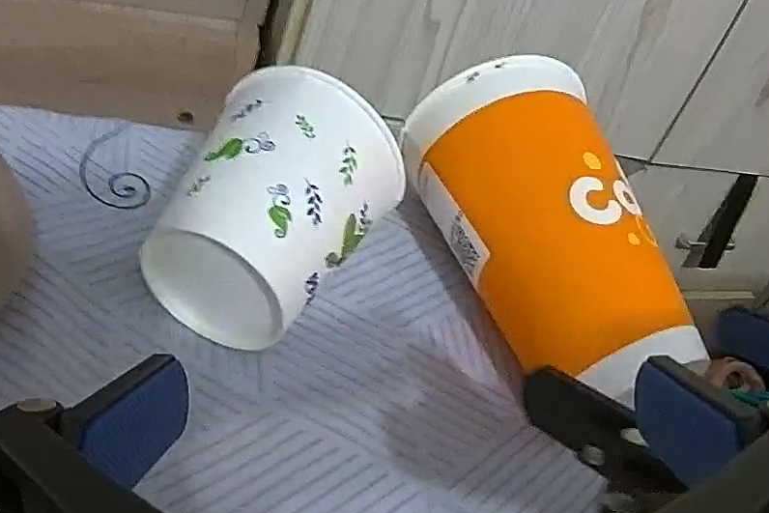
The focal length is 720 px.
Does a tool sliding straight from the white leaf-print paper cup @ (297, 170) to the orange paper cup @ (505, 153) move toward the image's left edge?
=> no
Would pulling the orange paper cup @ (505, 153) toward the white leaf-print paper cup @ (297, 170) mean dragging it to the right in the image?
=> no
